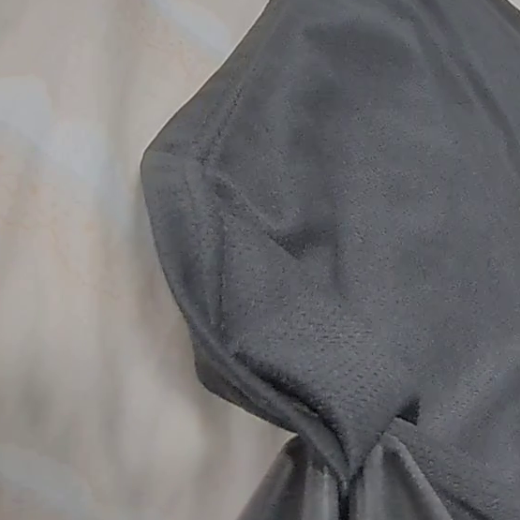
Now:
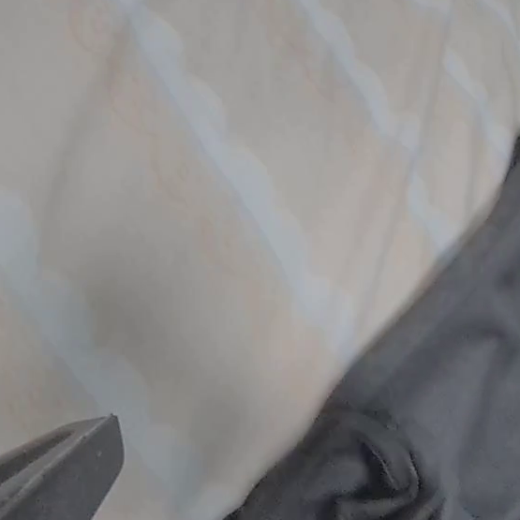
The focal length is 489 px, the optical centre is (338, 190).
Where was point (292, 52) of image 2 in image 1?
out of view
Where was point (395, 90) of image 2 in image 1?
out of view
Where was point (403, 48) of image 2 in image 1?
out of view
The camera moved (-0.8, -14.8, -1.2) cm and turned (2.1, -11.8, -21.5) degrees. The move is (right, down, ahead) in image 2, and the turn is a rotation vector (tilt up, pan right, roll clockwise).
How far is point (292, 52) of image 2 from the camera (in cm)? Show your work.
Match in image 1: out of view, so can't triangulate
Estimated depth: about 20.1 cm
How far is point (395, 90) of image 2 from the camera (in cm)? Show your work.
Match in image 1: out of view, so can't triangulate
Estimated depth: about 22.9 cm
